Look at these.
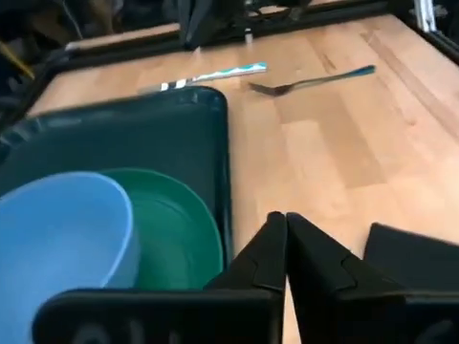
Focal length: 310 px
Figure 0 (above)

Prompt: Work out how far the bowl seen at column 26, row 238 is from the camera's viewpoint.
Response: 28.7 cm

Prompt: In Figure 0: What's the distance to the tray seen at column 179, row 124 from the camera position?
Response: 46.3 cm

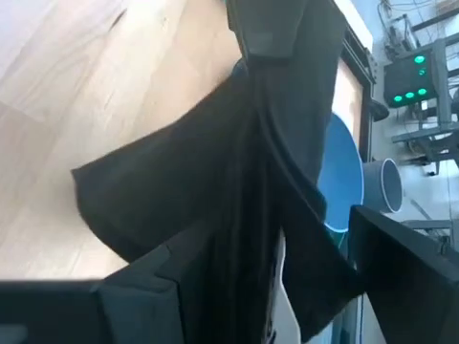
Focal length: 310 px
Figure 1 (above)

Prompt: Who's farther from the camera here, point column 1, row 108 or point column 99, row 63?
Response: point column 99, row 63

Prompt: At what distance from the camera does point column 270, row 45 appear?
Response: 9.1 cm

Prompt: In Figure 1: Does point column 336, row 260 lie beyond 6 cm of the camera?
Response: yes

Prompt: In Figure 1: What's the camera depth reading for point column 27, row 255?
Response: 21.9 cm

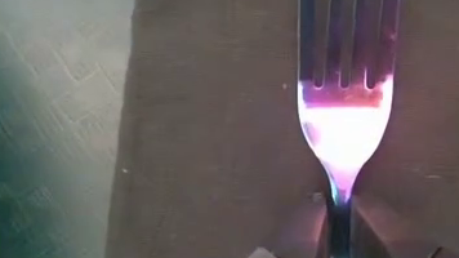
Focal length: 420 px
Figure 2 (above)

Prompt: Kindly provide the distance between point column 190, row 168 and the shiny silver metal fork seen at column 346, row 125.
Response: 4.2 cm

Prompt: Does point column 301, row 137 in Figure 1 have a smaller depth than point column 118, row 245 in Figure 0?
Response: yes

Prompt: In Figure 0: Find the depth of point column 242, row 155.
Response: 39.5 cm

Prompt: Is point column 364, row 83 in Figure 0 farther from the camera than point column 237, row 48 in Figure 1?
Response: yes

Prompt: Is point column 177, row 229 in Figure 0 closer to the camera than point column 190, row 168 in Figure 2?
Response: no

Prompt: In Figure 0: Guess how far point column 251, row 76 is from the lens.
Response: 53.6 cm

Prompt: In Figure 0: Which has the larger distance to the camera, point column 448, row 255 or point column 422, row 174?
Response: point column 422, row 174

